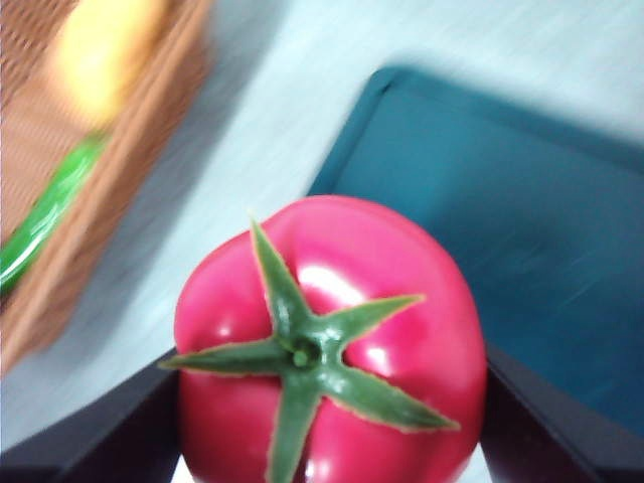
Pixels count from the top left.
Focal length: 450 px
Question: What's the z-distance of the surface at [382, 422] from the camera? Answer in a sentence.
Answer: The distance from the camera to the surface at [382, 422] is 7 cm.

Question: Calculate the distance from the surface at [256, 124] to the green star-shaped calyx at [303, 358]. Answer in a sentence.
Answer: Taking depth into account, the surface at [256, 124] and the green star-shaped calyx at [303, 358] are 25 cm apart.

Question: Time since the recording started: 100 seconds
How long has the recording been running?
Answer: The recording has been running for 100 seconds.

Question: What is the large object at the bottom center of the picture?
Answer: A red tomato, possibly a toy

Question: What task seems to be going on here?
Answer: Picking up and moving a tomato

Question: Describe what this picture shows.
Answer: A dark gripper holds a shiny red tomato above a pale surface, with a dark blue tray-like object on the right and a brown basket holding yellow and green items at the upper left.

